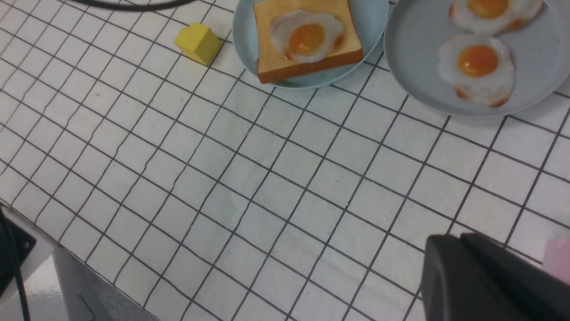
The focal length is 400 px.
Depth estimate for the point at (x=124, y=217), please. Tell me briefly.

Roughly 48.3 cm.

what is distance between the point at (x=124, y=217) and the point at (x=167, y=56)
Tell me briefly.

Estimated: 21.7 cm.

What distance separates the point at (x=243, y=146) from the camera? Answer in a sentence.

It's roughly 47.0 cm from the lens.

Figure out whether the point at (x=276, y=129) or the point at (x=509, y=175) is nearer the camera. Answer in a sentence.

The point at (x=509, y=175) is nearer.

